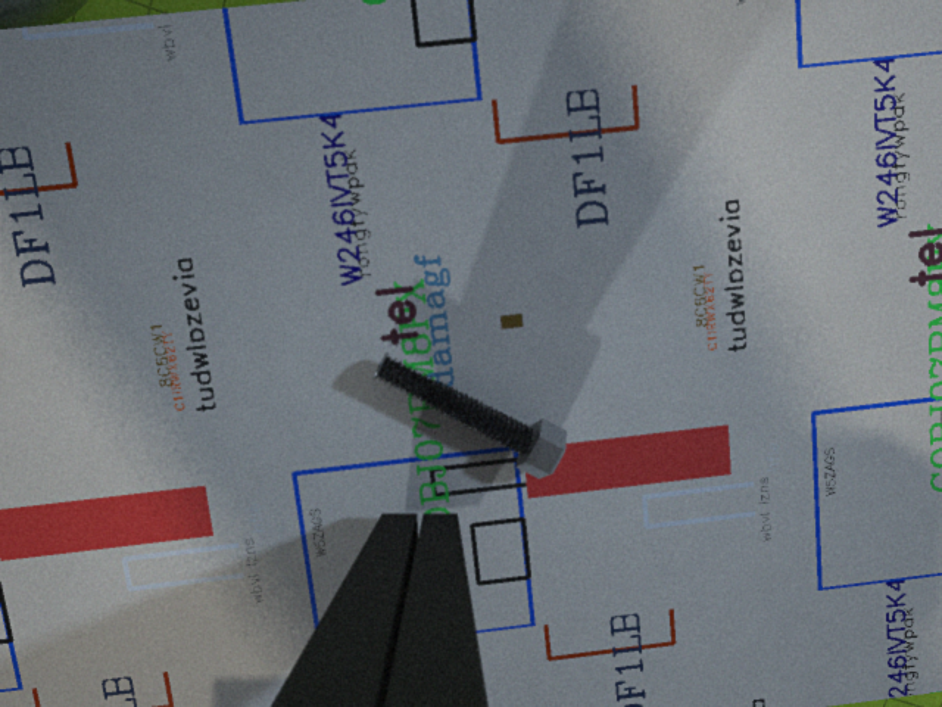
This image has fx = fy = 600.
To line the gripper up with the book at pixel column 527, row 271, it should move 20 millimetres right and 48 millimetres up.
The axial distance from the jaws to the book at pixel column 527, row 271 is 16 millimetres.
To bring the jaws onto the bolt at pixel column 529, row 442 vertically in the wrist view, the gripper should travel 19 millimetres up.
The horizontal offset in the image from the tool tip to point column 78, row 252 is 63 millimetres left.
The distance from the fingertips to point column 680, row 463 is 54 millimetres.
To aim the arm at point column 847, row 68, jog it 81 millimetres right and 85 millimetres up.
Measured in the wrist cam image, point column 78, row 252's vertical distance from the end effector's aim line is 52 millimetres up.
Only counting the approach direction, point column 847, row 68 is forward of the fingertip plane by 26 millimetres.
